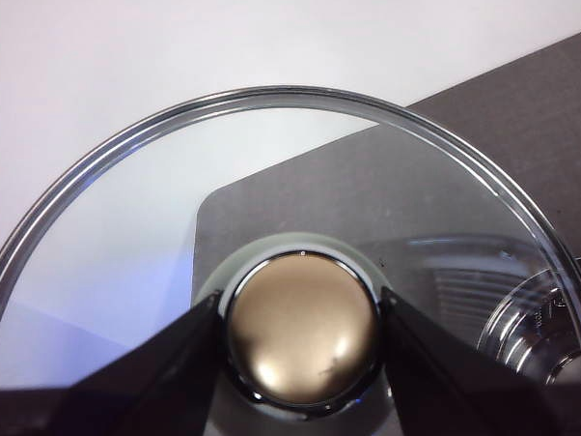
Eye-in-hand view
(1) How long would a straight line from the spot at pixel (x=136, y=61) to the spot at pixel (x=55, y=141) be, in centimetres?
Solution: 21.4
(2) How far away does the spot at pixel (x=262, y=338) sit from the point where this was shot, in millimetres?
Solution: 106
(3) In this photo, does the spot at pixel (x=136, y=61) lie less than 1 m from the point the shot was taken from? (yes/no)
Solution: yes
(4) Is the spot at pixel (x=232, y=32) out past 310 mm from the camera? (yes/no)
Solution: yes
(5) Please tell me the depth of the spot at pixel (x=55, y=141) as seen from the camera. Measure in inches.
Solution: 30.1
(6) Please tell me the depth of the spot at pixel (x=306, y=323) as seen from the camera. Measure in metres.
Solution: 0.106
